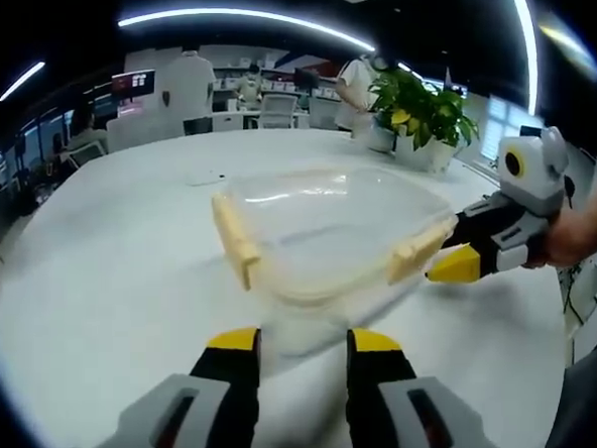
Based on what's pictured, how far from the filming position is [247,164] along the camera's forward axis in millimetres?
417

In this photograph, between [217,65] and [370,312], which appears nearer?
[370,312]

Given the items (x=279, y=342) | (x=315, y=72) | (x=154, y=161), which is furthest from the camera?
(x=315, y=72)

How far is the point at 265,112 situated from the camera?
2.54 m

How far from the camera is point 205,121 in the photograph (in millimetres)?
2151

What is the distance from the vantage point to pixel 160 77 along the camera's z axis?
1728 millimetres

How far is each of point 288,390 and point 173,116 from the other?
2582 mm

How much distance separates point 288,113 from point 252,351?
3.02 m

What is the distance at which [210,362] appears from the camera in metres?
0.07

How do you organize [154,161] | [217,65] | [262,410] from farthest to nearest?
1. [217,65]
2. [154,161]
3. [262,410]

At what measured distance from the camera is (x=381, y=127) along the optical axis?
2.189 ft

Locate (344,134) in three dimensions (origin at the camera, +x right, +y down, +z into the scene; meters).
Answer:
(0.230, -0.455, 1.001)

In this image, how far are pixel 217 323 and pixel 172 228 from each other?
0.449 feet

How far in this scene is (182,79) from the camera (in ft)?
5.42

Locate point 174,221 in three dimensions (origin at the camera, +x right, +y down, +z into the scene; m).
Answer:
(-0.147, -0.004, 0.224)

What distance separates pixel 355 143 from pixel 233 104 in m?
4.75

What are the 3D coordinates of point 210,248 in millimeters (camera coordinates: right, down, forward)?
(-84, 23, 191)

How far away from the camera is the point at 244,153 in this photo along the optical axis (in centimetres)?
49.3

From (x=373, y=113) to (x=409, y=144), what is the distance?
21.7cm

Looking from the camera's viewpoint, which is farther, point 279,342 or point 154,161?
point 154,161

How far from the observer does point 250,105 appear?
3.69m

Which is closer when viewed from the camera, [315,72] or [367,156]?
[367,156]

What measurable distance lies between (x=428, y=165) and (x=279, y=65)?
19.366 feet
